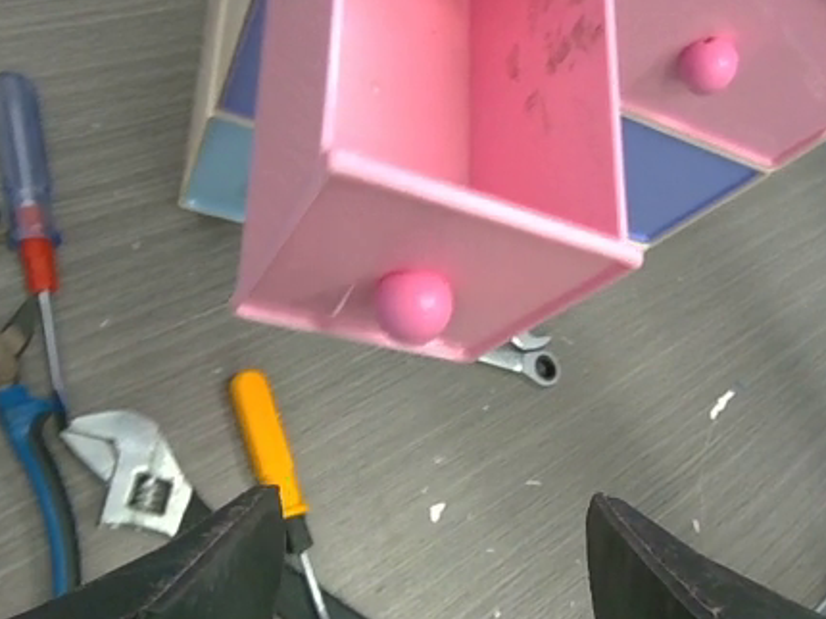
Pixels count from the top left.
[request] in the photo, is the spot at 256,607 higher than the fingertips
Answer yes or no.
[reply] No.
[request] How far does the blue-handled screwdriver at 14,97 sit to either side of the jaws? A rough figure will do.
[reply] From here, 19cm left.
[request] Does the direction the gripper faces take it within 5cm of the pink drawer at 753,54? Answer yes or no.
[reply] no
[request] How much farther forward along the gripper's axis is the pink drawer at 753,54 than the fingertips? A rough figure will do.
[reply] Approximately 19cm.
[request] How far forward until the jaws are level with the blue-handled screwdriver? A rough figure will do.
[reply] 24cm from the fingertips.
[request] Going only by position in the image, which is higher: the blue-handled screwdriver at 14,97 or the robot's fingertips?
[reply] The blue-handled screwdriver at 14,97 is higher in the image.
